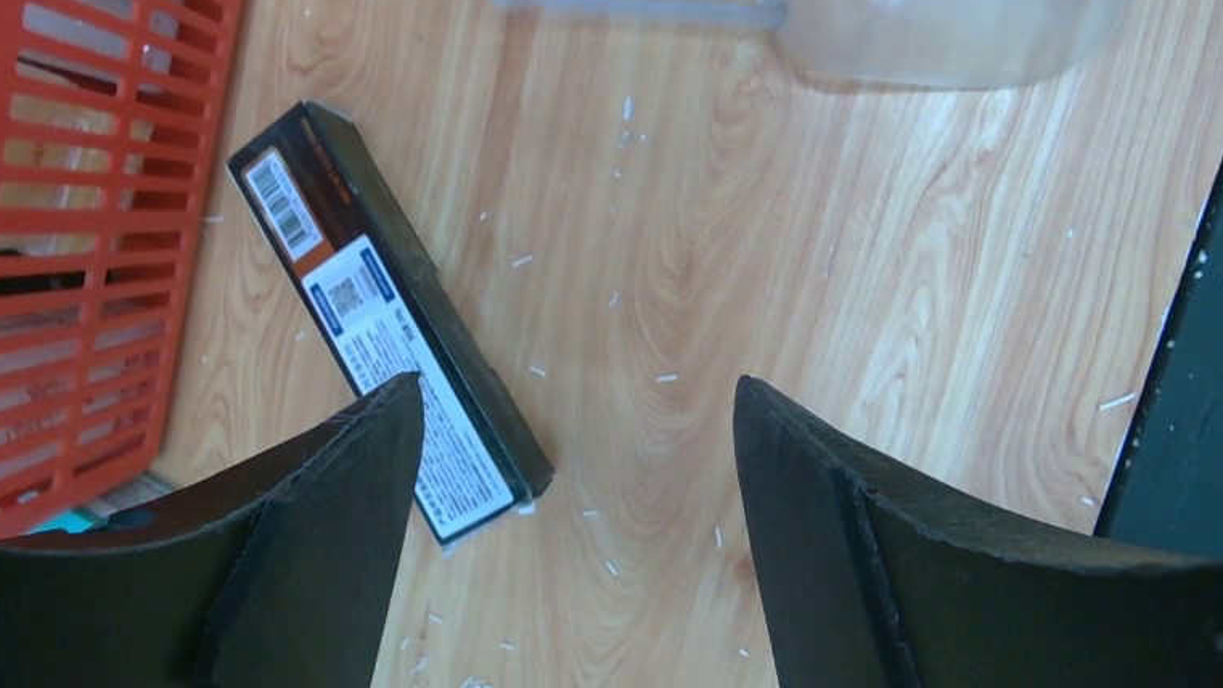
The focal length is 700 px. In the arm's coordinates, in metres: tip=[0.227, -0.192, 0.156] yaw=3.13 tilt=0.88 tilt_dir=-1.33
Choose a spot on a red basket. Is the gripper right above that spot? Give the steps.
Red basket: at (66, 20)
Spot straight below the gripper: (677, 336)
Offset right in the picture ≈ -0.202 m
Offset up in the picture ≈ 0.112 m
Picture right, in the arm's axes = (cos(yaw), sin(yaw)) = (cos(3.13), sin(3.13)) = (-1.000, 0.012)
Picture up, in the arm's axes = (-sin(yaw), cos(yaw)) = (-0.012, -1.000)
Move = offset right × picture right + offset up × picture up = -0.202 × (-1.000, 0.012) + 0.112 × (-0.012, -1.000) = (0.201, -0.114) m
Target = tip + move = (0.227, -0.192) + (0.201, -0.114) = (0.428, -0.306) m
Distance to move = √(0.201² + (-0.114)²) = 0.231 m
Lined up (within 0.02 m)? 0.231 ≥ 0.02, so no
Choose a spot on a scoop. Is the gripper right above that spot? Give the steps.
Scoop: at (903, 0)
Spot straight below the gripper: (677, 336)
Offset right in the picture ≈ 0.084 m
Offset up in the picture ≈ 0.131 m
Picture right, in the arm's axes = (cos(yaw), sin(yaw)) = (cos(3.13), sin(3.13)) = (-1.000, 0.012)
Picture up, in the arm's axes = (-sin(yaw), cos(yaw)) = (-0.012, -1.000)
Move = offset right × picture right + offset up × picture up = 0.084 × (-1.000, 0.012) + 0.131 × (-0.012, -1.000) = (-0.086, -0.130) m
Target = tip + move = (0.227, -0.192) + (-0.086, -0.130) = (0.141, -0.322) m
Distance to move = √((-0.086)² + (-0.130)²) = 0.156 m
Lined up (within 0.02 m)? 0.156 ≥ 0.02, so no
